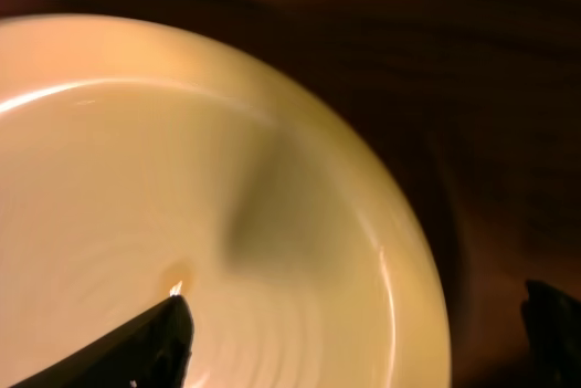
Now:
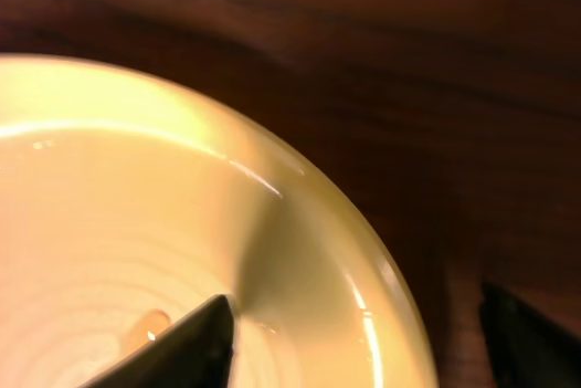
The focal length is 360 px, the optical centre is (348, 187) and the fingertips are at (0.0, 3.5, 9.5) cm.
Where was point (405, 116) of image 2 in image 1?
[408, 62]
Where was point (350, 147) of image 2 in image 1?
[357, 93]
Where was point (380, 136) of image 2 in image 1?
[384, 82]
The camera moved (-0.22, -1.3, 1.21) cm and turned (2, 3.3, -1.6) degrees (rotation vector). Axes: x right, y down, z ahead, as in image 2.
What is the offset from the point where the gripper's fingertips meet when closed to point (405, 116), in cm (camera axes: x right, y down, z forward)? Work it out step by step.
Match in image 1: (408, 62)
Lens distortion: small
With the camera's turn undone = (408, 62) rotated by (-2, -3.3, 1.6) degrees = (390, 78)
Shift in y = 78 - 116 = -38 px
Pixels from centre = 78 - 187 = -109 px
Depth = (focal length · move down - pixels from centre · move ahead) / shift = (360 · (-1.3) - (-109) · 1.21) / (-38) = (-468 - (-131.89)) / (-38) = -336.11 / (-38) = 8.8 cm
Right of the camera = (x - centre x) · depth / focal length = (405 - 348) · 8.8 / 360 = 1.4 cm
Down from the camera = (y - centre y) · depth / focal length = (116 - 187) · 8.8 / 360 = -1.7 cm
From the fingertips = (right, down, depth) - fingertips = (1.4, -1.7, 8.8) - (0.0, 3.5, 9.5) = (1.4, -5.2, -0.7) cm
Between the fingers? no
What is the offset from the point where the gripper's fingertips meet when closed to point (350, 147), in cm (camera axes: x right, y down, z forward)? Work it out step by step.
Match in image 1: (357, 93)
Lens distortion: small
With the camera's turn undone = (357, 93) rotated by (-2, -3.3, 1.6) degrees = (339, 106)
Shift in y = 106 - 147 = -41 px
Pixels from centre = 106 - 187 = -81 px
Depth = (focal length · move down - pixels from centre · move ahead) / shift = (360 · (-1.3) - (-81) · 1.21) / (-41) = (-468 - (-98.01)) / (-41) = -369.99 / (-41) = 9.0 cm
Right of the camera = (x - centre x) · depth / focal length = (350 - 348) · 9.0 / 360 = 0.1 cm
Down from the camera = (y - centre y) · depth / focal length = (147 - 187) · 9.0 / 360 = -1.0 cm
From the fingertips = (right, down, depth) - fingertips = (0.1, -1.0, 9.0) - (0.0, 3.5, 9.5) = (0.1, -4.5, -0.5) cm
Between the fingers? no
